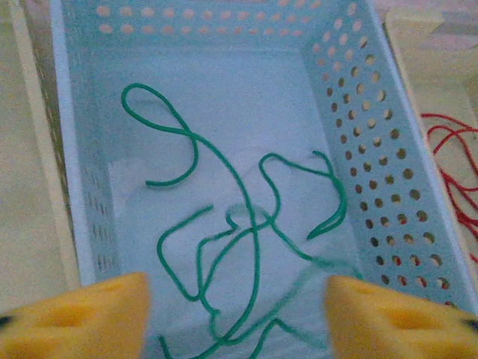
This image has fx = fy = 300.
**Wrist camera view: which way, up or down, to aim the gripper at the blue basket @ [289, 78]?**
Up.

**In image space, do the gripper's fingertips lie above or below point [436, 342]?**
Above.

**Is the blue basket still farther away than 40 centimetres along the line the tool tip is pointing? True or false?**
False.

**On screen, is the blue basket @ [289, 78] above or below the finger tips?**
Above.

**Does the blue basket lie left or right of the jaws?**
Right.

